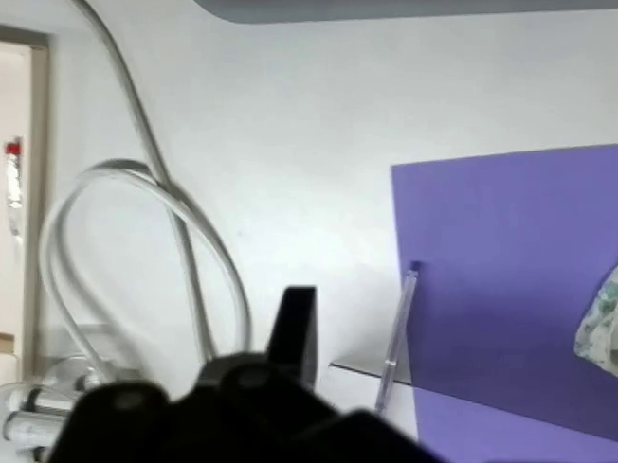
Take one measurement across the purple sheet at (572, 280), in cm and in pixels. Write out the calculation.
Actual size ~ 22.0 cm
Edge pixels: (570, 428), (575, 148)
Size in pixels = sqrt((575 - 570)**2 + (428 - 148)**2) = 280 px
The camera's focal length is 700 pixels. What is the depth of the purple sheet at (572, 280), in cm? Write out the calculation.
Depth = focal length * actual size / size in pixels = 700 * 22.0 / 280 = 55.0 cm
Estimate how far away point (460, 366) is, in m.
0.550
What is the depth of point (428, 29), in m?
0.498
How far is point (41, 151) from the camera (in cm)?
56.0
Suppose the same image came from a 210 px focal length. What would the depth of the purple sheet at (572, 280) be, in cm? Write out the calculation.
Depth = focal length * actual size / size in pixels = 210 * 22.0 / 280 = 16.5 cm
